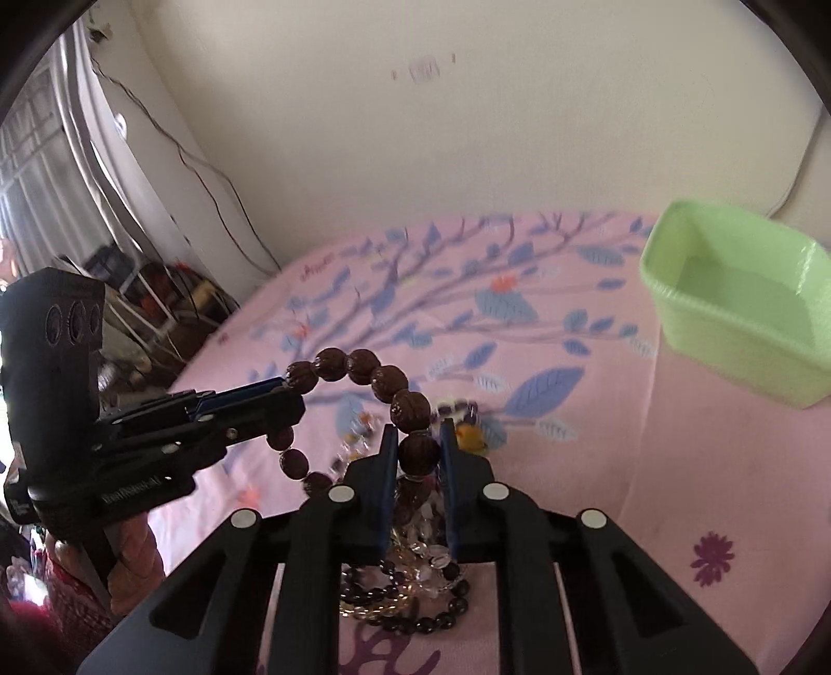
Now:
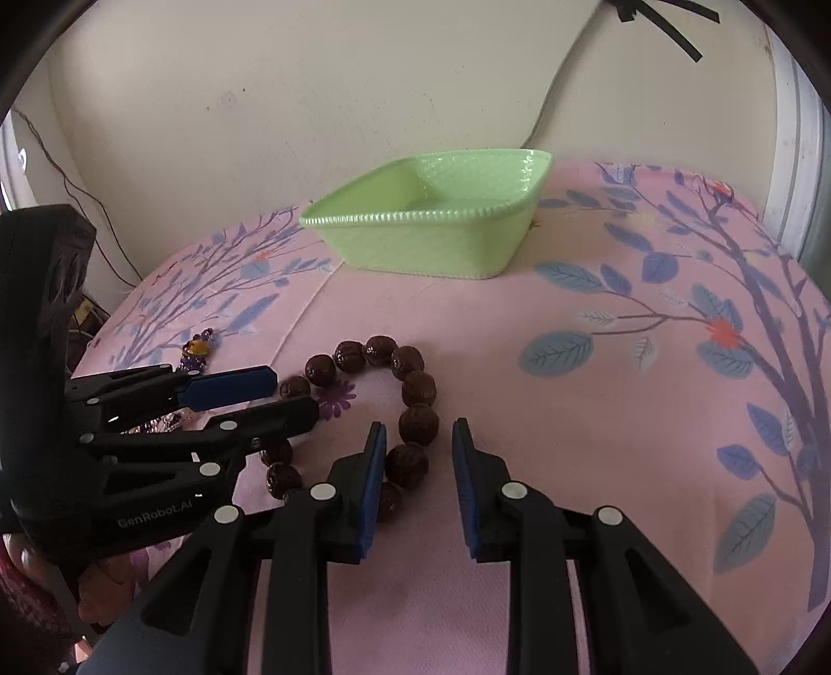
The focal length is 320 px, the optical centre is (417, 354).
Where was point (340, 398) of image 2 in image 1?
[722, 559]
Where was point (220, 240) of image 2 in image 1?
[401, 239]
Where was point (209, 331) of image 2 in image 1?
[473, 407]
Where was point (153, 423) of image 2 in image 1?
[409, 568]
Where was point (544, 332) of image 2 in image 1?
out of view
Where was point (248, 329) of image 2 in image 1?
[552, 423]
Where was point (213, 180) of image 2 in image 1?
[397, 164]
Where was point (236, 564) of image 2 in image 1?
on the gripper
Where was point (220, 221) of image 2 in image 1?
[401, 215]
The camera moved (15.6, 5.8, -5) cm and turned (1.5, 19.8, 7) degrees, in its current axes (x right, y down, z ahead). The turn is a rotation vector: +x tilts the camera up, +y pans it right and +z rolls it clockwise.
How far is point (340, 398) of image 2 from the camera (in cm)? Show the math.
In image 1: (722, 559)
Lens distortion: too large to triangulate
Depth ≈ 15.9 cm
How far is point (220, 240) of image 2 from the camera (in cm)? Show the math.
In image 1: (401, 239)
Lens distortion: too large to triangulate
Depth ≈ 46.5 cm
